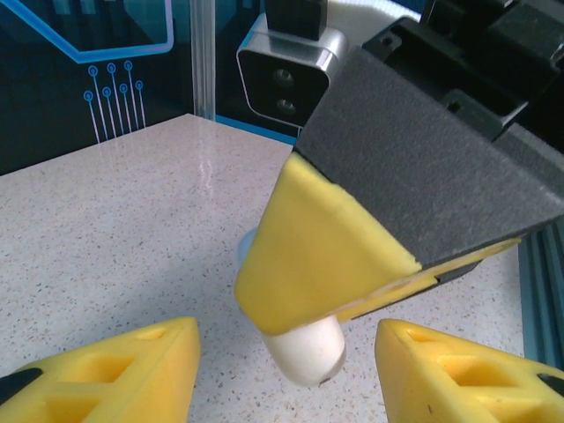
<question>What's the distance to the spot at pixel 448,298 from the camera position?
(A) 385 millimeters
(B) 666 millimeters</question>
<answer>A</answer>
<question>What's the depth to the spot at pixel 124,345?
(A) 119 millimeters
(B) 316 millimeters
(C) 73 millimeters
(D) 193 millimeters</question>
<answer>C</answer>
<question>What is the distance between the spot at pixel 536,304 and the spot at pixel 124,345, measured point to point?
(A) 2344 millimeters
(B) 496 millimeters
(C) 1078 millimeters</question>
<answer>B</answer>
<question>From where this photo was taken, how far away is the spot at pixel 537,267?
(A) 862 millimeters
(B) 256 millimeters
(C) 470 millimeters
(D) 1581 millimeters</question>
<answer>C</answer>
